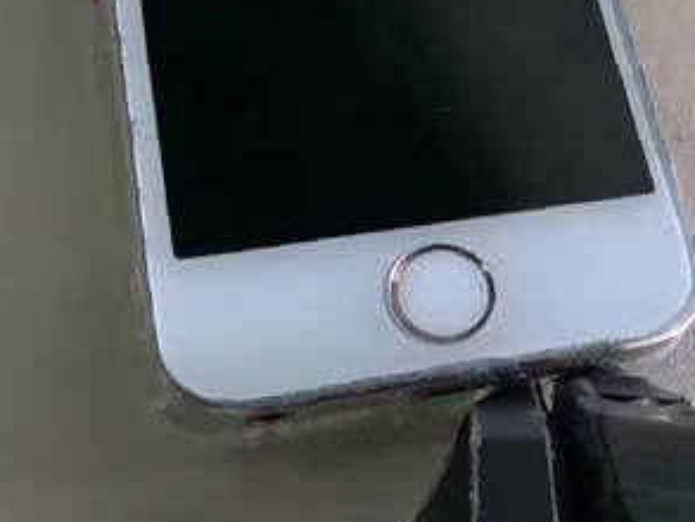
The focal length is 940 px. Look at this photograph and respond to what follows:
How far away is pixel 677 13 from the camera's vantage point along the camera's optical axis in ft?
0.407

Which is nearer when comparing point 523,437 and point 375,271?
point 523,437

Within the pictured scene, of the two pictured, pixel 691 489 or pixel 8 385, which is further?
pixel 8 385

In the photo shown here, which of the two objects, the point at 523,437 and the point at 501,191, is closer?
the point at 523,437

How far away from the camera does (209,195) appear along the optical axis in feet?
0.326

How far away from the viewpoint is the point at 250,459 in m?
0.103

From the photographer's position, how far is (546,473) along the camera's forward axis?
0.230 feet

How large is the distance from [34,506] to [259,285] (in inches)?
1.32

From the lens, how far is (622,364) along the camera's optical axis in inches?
3.93

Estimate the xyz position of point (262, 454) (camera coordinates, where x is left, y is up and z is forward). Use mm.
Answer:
(9, -21, 104)

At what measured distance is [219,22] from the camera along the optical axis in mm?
107

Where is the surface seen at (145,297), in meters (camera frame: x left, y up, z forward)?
(0.020, -0.004, 0.095)

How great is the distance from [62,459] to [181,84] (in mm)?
42

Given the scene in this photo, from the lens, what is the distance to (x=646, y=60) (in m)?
0.122

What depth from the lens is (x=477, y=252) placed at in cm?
9.9

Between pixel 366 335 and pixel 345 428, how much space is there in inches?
0.60

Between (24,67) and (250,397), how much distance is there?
0.055 metres

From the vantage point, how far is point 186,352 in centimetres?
9.3

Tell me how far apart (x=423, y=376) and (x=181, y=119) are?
37 millimetres

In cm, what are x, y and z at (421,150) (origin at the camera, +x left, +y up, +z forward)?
(-0.8, 1.2, 10.3)
